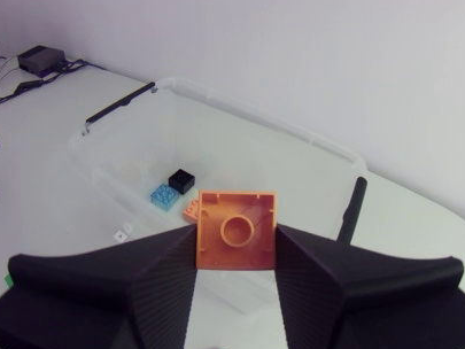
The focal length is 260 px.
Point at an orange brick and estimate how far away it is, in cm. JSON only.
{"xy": [235, 222], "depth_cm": 10.1}
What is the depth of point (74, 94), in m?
0.604
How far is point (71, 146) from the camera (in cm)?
22.6
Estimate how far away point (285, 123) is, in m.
0.297
